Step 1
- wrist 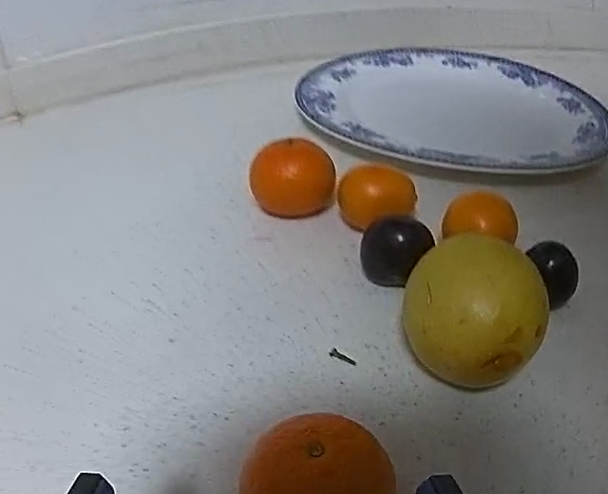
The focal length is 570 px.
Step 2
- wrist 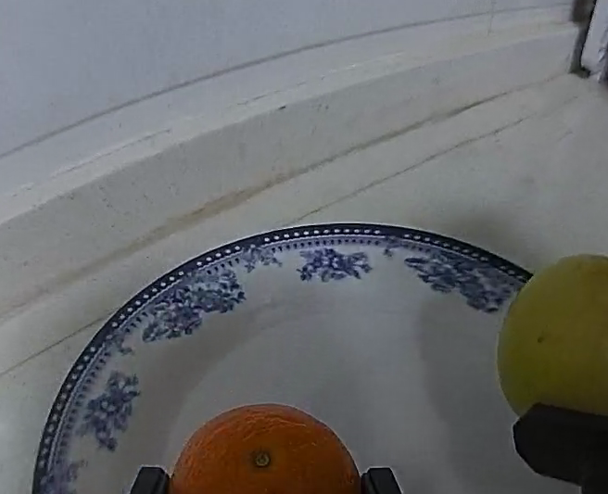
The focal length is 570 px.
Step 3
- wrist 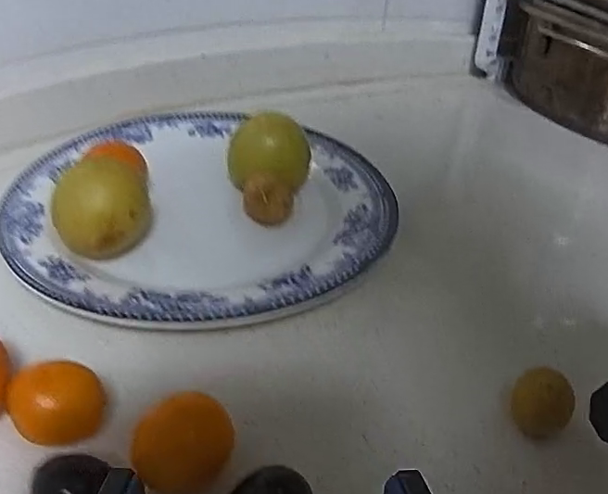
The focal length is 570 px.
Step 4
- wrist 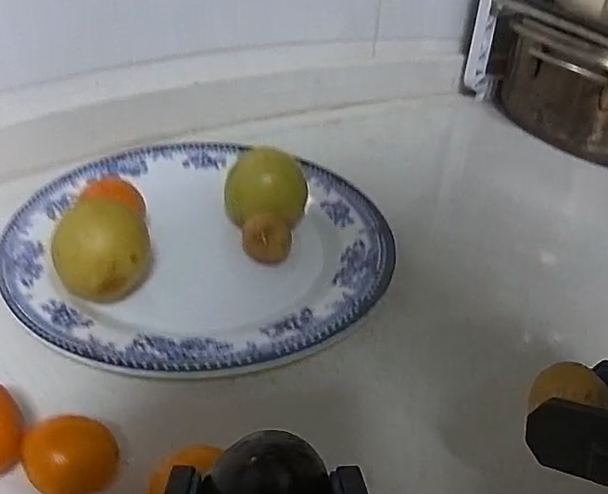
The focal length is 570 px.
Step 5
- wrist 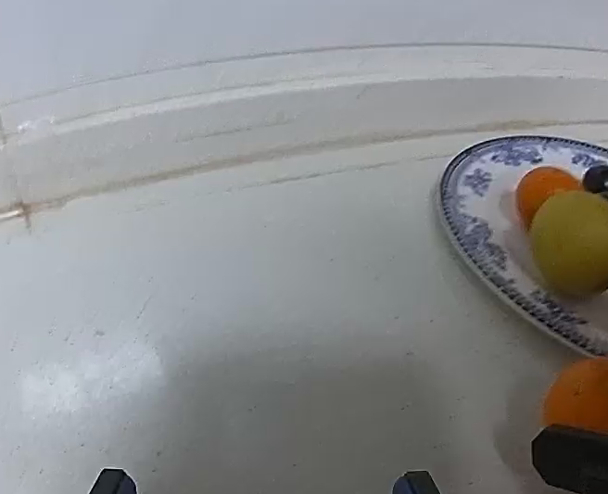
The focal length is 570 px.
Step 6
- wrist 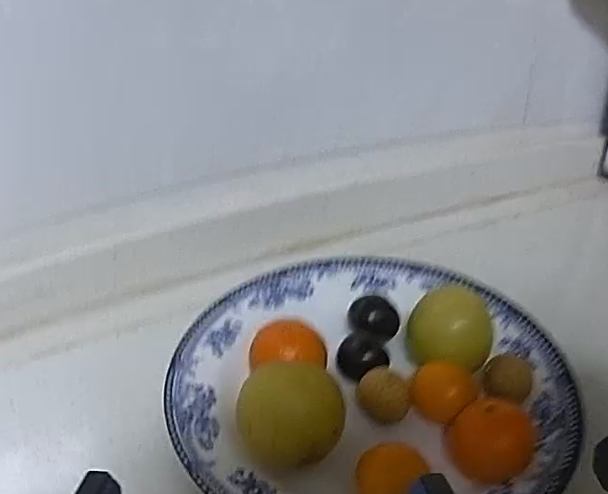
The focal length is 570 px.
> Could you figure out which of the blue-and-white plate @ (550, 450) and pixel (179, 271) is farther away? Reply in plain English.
Of the blue-and-white plate @ (550, 450) and pixel (179, 271), the one farther from the camera is pixel (179, 271).
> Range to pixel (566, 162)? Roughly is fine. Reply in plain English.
The distance from the camera to pixel (566, 162) is 52cm.
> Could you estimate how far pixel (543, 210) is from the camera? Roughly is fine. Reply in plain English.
The estimated depth of pixel (543, 210) from the camera is 48cm.
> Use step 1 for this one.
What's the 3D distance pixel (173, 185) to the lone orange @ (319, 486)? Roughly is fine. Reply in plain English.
Going straight from pixel (173, 185) to the lone orange @ (319, 486) covers 22cm.
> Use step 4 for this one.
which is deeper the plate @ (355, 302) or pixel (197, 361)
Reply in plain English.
Between the plate @ (355, 302) and pixel (197, 361), the object deeper in the scene is the plate @ (355, 302).
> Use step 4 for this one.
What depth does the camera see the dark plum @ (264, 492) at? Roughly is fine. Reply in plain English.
The dark plum @ (264, 492) appears at a camera distance of 10cm.
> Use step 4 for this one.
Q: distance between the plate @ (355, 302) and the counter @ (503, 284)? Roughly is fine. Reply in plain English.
Between the plate @ (355, 302) and the counter @ (503, 284), the distance is 11cm.
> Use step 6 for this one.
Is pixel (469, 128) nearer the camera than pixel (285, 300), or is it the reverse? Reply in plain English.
Of the two, pixel (469, 128) and pixel (285, 300), the one nearest the camera is pixel (285, 300).
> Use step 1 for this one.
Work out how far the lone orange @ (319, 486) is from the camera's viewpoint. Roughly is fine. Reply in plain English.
The lone orange @ (319, 486) lies at roughly 12cm from the camera.
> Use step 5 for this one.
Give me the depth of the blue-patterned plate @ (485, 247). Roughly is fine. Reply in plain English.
The z-distance from the camera to the blue-patterned plate @ (485, 247) is 26cm.
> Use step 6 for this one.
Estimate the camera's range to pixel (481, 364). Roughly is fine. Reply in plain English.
The distance between the camera and pixel (481, 364) comes out to 29cm.
